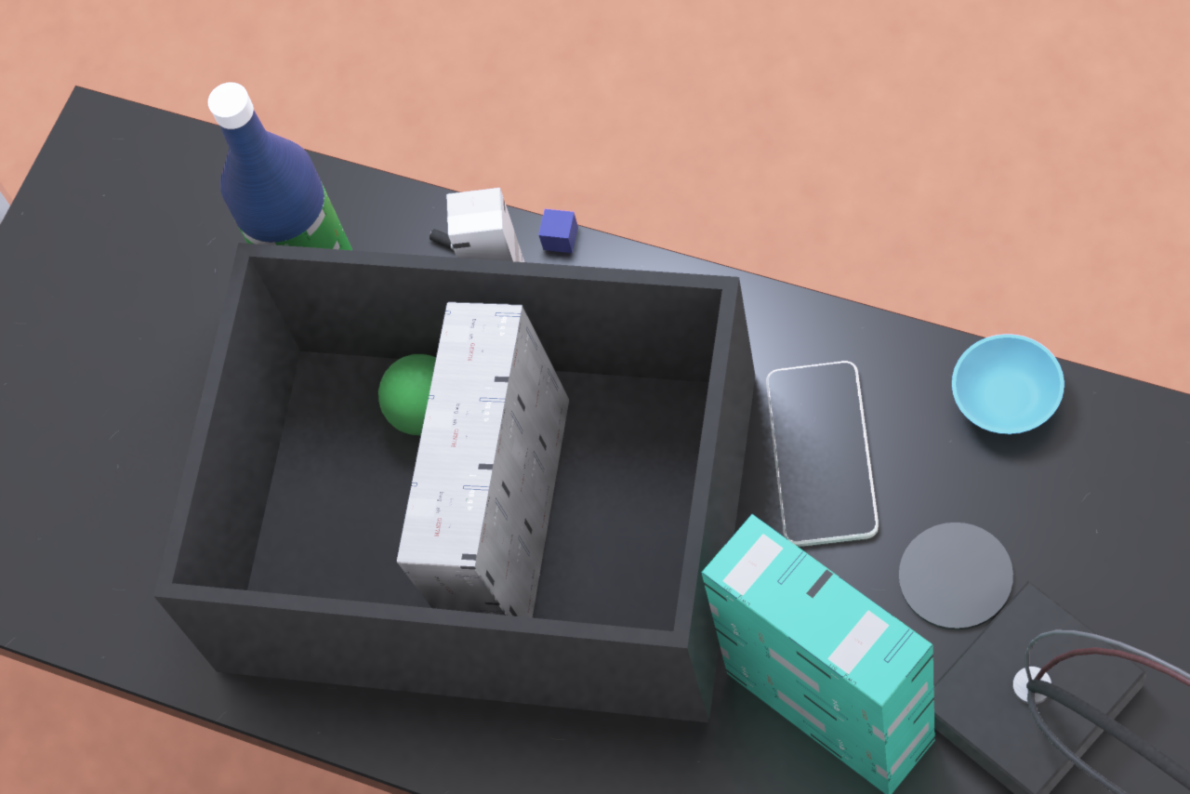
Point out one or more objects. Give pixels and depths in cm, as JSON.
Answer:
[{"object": "block", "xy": [558, 231], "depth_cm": 203.1}, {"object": "box", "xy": [484, 465], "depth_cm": 178.2}]

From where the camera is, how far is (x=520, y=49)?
120.20 inches

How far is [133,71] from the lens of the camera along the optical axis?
122.81 inches

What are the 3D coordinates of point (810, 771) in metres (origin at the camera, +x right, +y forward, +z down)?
(0.164, 1.825, 0.285)

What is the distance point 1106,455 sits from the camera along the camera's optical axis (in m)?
1.905

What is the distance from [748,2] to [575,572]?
1307mm

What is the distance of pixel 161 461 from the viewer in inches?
79.33

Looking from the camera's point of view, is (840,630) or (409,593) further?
(409,593)

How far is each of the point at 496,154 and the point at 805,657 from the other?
4.730 feet

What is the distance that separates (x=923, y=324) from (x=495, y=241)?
0.369 meters

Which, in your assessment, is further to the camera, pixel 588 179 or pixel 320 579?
pixel 588 179

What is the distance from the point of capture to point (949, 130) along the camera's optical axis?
114.88 inches

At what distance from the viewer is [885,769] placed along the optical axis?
1.748 m

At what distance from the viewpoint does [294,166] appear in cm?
187.6

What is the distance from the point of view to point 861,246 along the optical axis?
2865 millimetres

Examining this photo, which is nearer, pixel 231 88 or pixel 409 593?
pixel 231 88

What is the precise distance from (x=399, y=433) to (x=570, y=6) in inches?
47.63

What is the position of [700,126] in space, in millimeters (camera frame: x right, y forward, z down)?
(131, 2967, -334)
